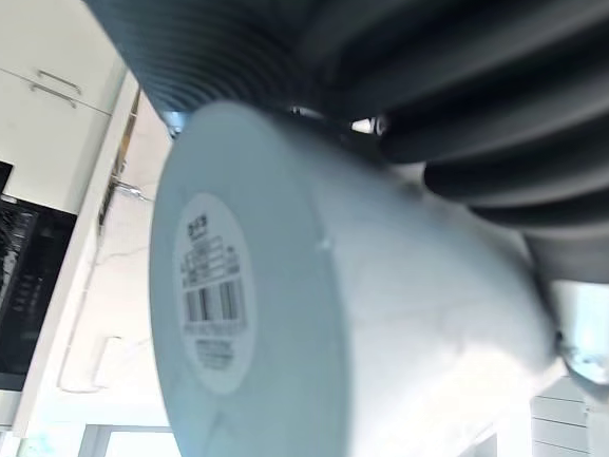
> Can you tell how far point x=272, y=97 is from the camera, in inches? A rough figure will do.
About 3 inches.
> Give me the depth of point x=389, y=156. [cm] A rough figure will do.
About 6 centimeters.
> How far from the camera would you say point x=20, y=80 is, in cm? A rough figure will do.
About 114 centimeters.
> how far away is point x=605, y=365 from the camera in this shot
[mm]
About 64 millimeters.
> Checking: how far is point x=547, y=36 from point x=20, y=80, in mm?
About 1549 millimeters.
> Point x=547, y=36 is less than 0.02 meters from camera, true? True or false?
False.
